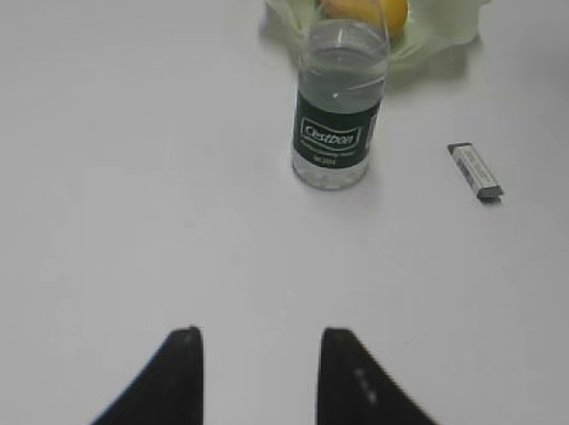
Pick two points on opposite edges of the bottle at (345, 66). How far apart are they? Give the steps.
True span ≈ 5.5 cm
Endpoints: (301, 62), (386, 71)
Span in pixels = √((386 - 301)² + (71 - 62)²) = 85 px
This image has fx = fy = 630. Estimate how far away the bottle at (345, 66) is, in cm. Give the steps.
Distance from the camera = focal length · true span / span in pixels = 630 · 5.5 / 85 = 40.8 cm
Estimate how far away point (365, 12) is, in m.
0.381
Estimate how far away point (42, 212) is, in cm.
45.4
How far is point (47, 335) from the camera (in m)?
0.388
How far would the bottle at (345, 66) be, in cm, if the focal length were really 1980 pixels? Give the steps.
Distance from the camera = focal length · true span / span in pixels = 1980 · 5.5 / 85 = 128.1 cm
